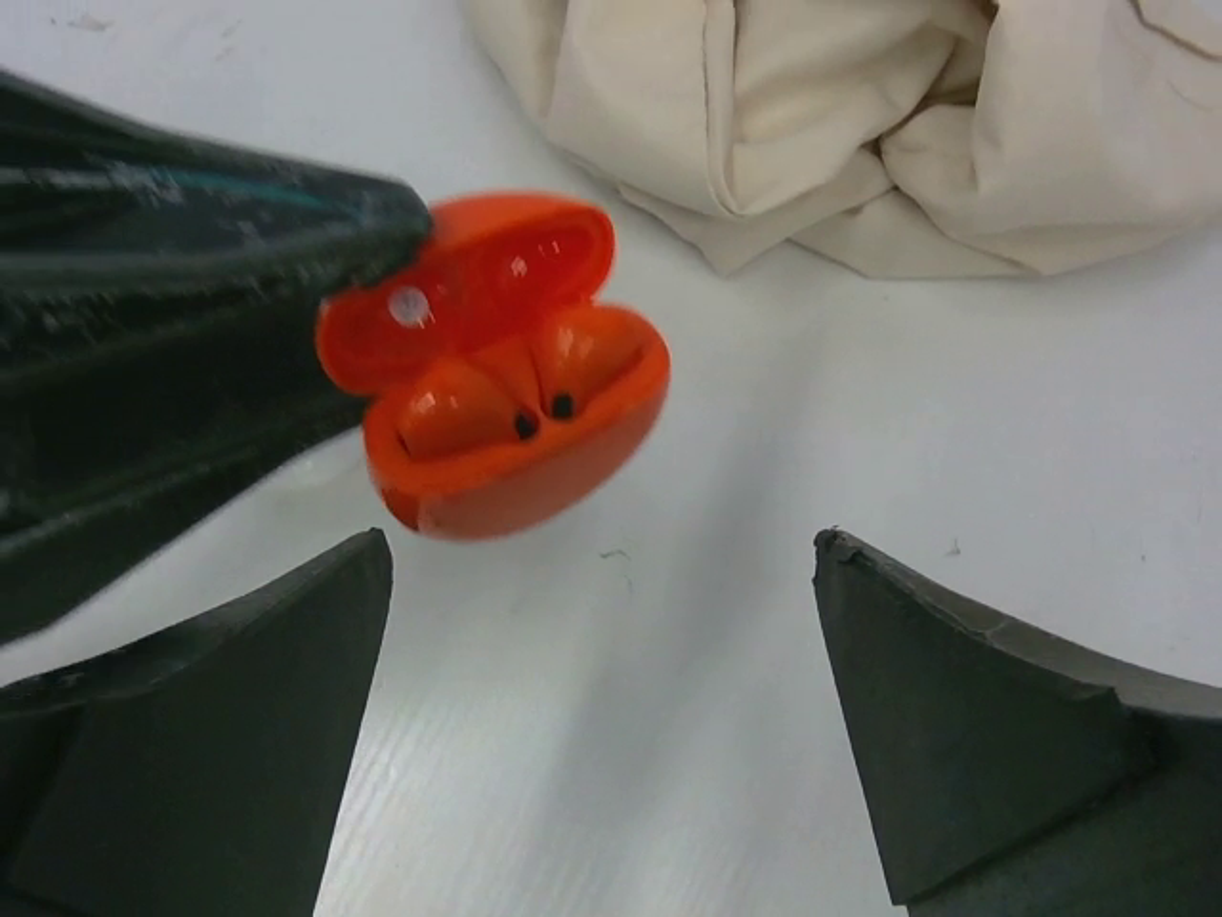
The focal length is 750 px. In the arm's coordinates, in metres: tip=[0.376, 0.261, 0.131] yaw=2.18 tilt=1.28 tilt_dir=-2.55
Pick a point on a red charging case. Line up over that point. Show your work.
Red charging case: at (510, 262)
Going straight down, the gripper lands at: (601, 545)
Offset right in the image ≈ -0.014 m
Offset up in the image ≈ 0.024 m
Image right, in the arm's axes = (cos(yaw), sin(yaw)) = (cos(2.18), sin(2.18)) = (-0.572, 0.820)
Image up, in the arm's axes = (-sin(yaw), cos(yaw)) = (-0.820, -0.572)
Move = offset right * image right + offset up * image up = -0.014 * (-0.572, 0.820) + 0.024 * (-0.820, -0.572) = (-0.012, -0.025) m
Target = tip + move = (0.376, 0.261) + (-0.012, -0.025) = (0.364, 0.236) m
Length of the move = sqrt((-0.012)^2 + (-0.025)^2) = 0.028 m
Lined up to begin with (within 0.02 m)? 0.028 >= 0.02, so no
